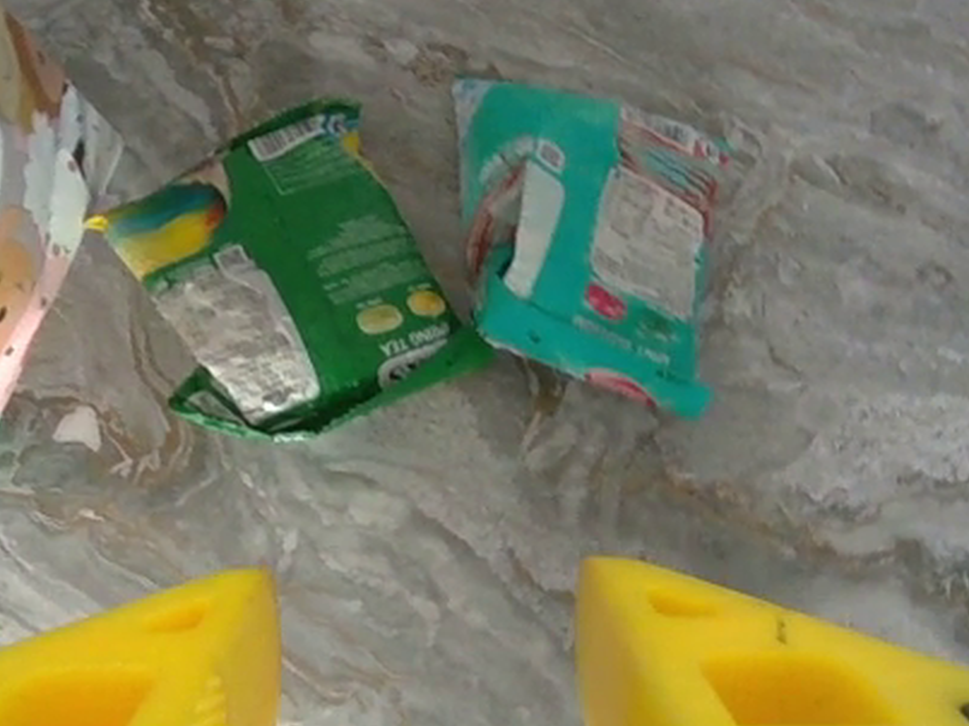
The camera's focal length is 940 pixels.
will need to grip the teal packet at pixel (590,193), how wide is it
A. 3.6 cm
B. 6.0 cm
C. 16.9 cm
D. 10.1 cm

D. 10.1 cm

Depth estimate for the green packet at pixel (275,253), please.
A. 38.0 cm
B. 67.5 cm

A. 38.0 cm

